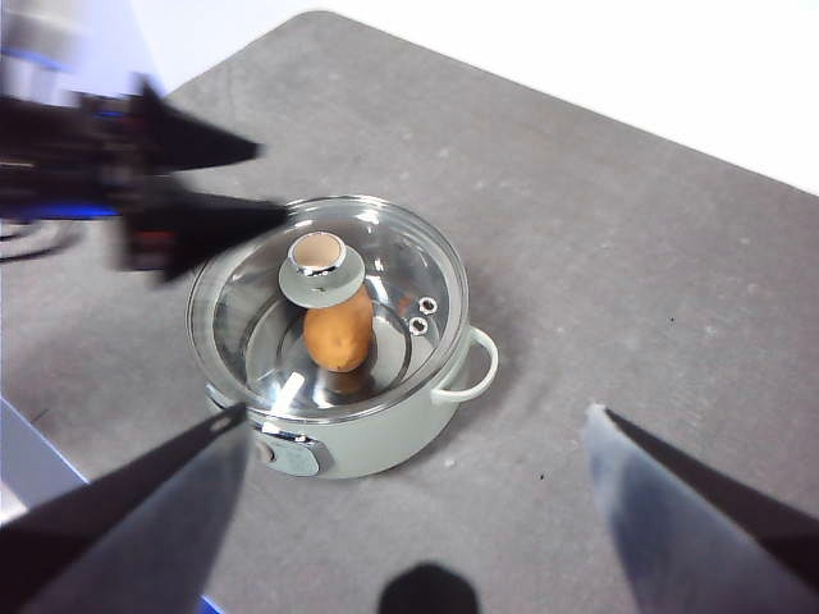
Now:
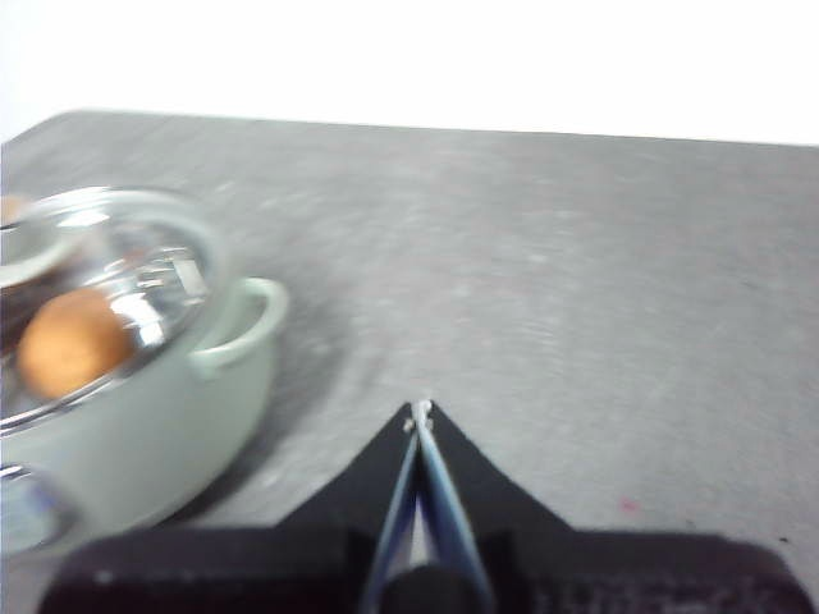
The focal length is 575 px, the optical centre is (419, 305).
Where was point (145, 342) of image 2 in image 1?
[378, 324]
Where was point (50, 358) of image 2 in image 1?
[325, 338]
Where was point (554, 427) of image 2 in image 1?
hidden
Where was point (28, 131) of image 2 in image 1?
[280, 26]
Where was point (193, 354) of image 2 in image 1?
[434, 391]
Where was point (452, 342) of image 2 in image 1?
[611, 391]
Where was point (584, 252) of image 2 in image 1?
[757, 338]
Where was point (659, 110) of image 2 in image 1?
out of view
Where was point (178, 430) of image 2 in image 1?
[407, 431]
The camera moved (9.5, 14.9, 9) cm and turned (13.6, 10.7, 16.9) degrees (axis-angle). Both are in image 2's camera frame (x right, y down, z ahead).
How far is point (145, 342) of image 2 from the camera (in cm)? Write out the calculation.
Match in image 1: (378, 324)
Lens distortion: small
Without the rotation = (378, 324) rotated by (-13.6, -10.7, -16.9) degrees = (294, 494)
Shift in y = 494 - 342 = 152 px
Pixels from centre = 494 - 305 = 189 px
Depth = (focal length * move down - pixels from centre * move ahead) / shift = (575 * 14.9 - 189 * 9) / 152 = (8567.5 - 1701) / 152 = 6866.5 / 152 = 45.2 cm
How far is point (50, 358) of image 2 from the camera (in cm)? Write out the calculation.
Match in image 1: (325, 338)
Lens distortion: small
Without the rotation = (325, 338) rotated by (-13.6, -10.7, -16.9) degrees = (240, 529)
Shift in x = 240 - 50 = 190 px
Pixels from centre = 240 - 419 = -179 px
Depth = (focal length * move right - pixels from centre * move ahead) / shift = (575 * 9.5 - (-179) * 9) / 190 = (5462.5 - (-1611)) / 190 = 7073.5 / 190 = 37.2 cm
